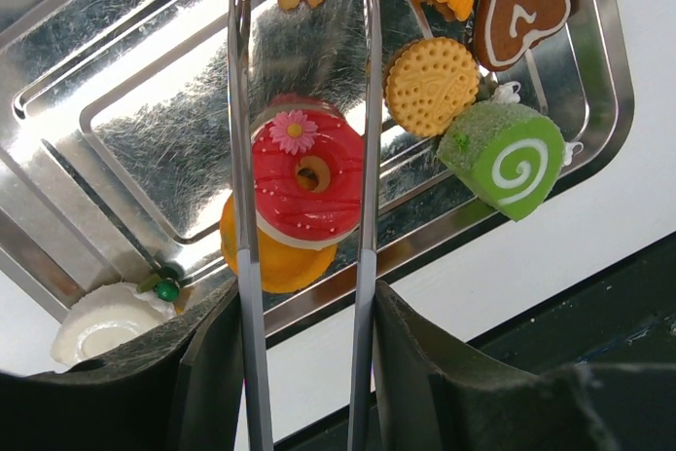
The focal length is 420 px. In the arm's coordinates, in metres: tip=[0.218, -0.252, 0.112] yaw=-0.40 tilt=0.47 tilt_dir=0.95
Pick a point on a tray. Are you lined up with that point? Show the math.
Tray: pixel (68, 140)
Going straight down, the gripper lands at: (304, 229)
Error right in the picture ~ -0.119 m
Error up in the picture ~ 0.034 m
Picture right, in the arm's axes = (cos(yaw), sin(yaw)) = (cos(-0.40), sin(-0.40)) = (0.921, -0.389)
Picture up, in the arm's axes = (-sin(yaw), cos(yaw)) = (0.389, 0.921)
Move = error right * picture right + error up * picture up = -0.119 * (0.921, -0.389) + 0.034 * (0.389, 0.921) = (-0.096, 0.078) m
Target = tip + move = (0.218, -0.252) + (-0.096, 0.078) = (0.122, -0.174) m
Distance to move = sqrt((-0.096)**2 + 0.078**2) = 0.124 m
Lined up (within 0.02 m)? 0.124 >= 0.02, so no
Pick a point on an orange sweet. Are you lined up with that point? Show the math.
Orange sweet: pixel (292, 265)
Going straight down, the gripper lands at: (304, 229)
Error right in the picture ~ -0.007 m
Error up in the picture ~ -0.026 m
Picture right, in the arm's axes = (cos(yaw), sin(yaw)) = (cos(-0.40), sin(-0.40)) = (0.921, -0.389)
Picture up, in the arm's axes = (-sin(yaw), cos(yaw)) = (0.389, 0.921)
Move = error right * picture right + error up * picture up = -0.007 * (0.921, -0.389) + (-0.026) * (0.389, 0.921) = (-0.017, -0.021) m
Target = tip + move = (0.218, -0.252) + (-0.017, -0.021) = (0.201, -0.273) m
Distance to move = sqrt((-0.017)**2 + (-0.021)**2) = 0.027 m
Lined up (within 0.02 m)? 0.027 >= 0.02, so no
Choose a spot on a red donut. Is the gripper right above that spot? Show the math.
Red donut: pixel (308, 146)
Going straight down, the gripper lands at: (304, 229)
Error right in the picture ~ 0.004 m
Error up in the picture ~ 0.035 m
Picture right, in the arm's axes = (cos(yaw), sin(yaw)) = (cos(-0.40), sin(-0.40)) = (0.921, -0.389)
Picture up, in the arm's axes = (-sin(yaw), cos(yaw)) = (0.389, 0.921)
Move = error right * picture right + error up * picture up = 0.004 * (0.921, -0.389) + 0.035 * (0.389, 0.921) = (0.017, 0.031) m
Target = tip + move = (0.218, -0.252) + (0.017, 0.031) = (0.235, -0.221) m
Distance to move = sqrt(0.017**2 + 0.031**2) = 0.035 m
Lined up (within 0.02 m)? 0.035 >= 0.02, so no
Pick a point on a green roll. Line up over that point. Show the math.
Green roll: pixel (500, 150)
Going straight down, the gripper lands at: (304, 229)
Error right in the picture ~ 0.094 m
Error up in the picture ~ 0.032 m
Picture right, in the arm's axes = (cos(yaw), sin(yaw)) = (cos(-0.40), sin(-0.40)) = (0.921, -0.389)
Picture up, in the arm's axes = (-sin(yaw), cos(yaw)) = (0.389, 0.921)
Move = error right * picture right + error up * picture up = 0.094 * (0.921, -0.389) + 0.032 * (0.389, 0.921) = (0.099, -0.007) m
Target = tip + move = (0.218, -0.252) + (0.099, -0.007) = (0.317, -0.259) m
Distance to move = sqrt(0.099**2 + (-0.007)**2) = 0.099 m
Lined up before the move (within 0.02 m)? 0.099 >= 0.02, so no
